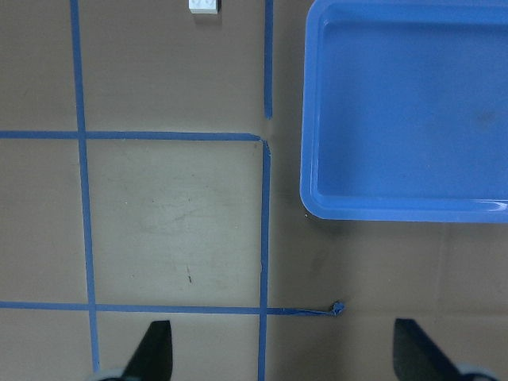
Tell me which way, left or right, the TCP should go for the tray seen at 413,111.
right

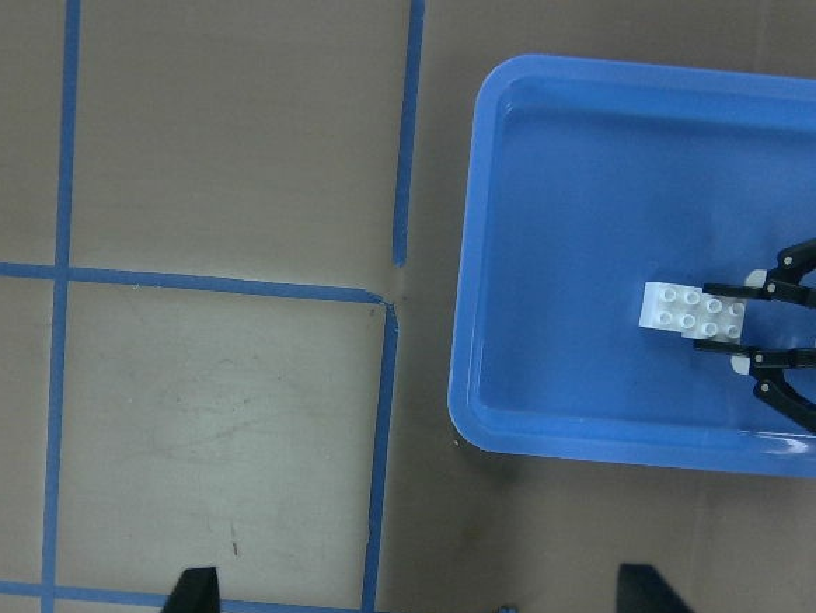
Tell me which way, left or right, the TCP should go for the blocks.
right

